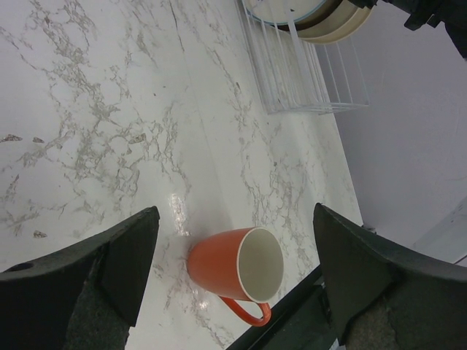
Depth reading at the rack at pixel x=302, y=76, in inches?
28.3 inches.
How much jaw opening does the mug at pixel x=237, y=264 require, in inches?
4.0 inches.
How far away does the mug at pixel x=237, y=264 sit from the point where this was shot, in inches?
11.5 inches.
